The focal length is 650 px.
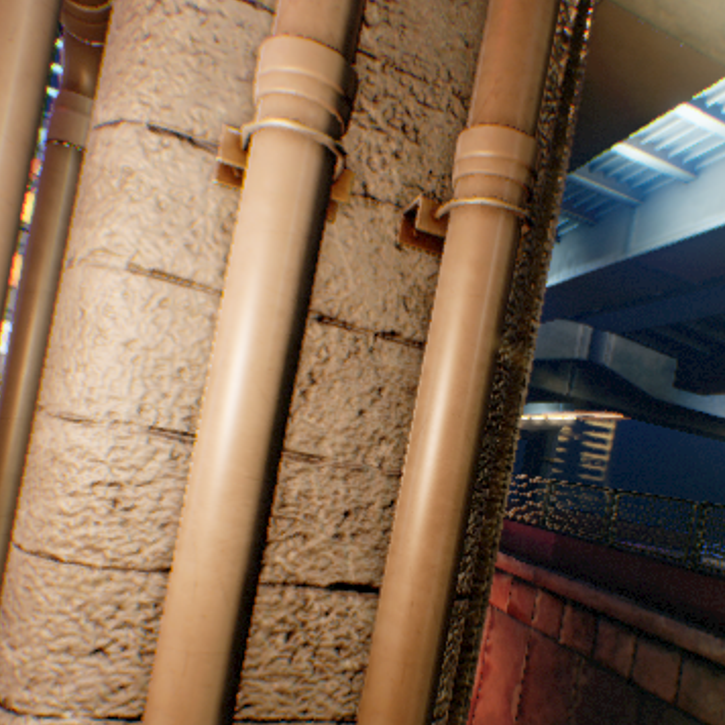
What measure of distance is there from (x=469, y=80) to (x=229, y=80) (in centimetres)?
74

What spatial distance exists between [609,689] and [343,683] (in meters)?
11.9

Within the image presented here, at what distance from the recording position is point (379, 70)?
7.00 feet

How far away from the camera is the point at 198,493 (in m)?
1.55

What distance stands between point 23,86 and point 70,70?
3.90 ft

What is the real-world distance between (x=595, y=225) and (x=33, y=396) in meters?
16.2

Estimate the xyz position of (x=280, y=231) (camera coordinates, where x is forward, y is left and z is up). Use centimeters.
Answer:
(162, 18, 29)

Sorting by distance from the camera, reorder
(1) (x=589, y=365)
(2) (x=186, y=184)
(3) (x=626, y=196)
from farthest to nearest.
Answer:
(1) (x=589, y=365) > (3) (x=626, y=196) > (2) (x=186, y=184)

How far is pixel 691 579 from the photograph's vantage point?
10434 mm

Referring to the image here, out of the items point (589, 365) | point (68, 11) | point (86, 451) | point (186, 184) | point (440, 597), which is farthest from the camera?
point (589, 365)

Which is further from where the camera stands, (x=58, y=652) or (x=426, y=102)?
(x=426, y=102)

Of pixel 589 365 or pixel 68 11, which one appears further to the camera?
pixel 589 365

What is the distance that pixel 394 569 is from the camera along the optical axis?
1.68m

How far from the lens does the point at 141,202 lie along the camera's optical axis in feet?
6.30

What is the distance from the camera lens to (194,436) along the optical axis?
6.18ft

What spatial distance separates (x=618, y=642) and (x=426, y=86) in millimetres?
12172

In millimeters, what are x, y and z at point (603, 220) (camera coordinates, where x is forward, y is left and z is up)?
(16794, -6254, 3545)

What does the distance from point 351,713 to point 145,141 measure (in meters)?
1.74

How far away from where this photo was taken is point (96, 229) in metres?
1.95

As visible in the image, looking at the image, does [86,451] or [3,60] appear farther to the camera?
[3,60]

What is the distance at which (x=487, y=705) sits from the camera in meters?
15.4

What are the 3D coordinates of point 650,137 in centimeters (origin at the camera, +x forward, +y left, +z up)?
(1316, -579, 439)

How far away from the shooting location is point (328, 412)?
199cm
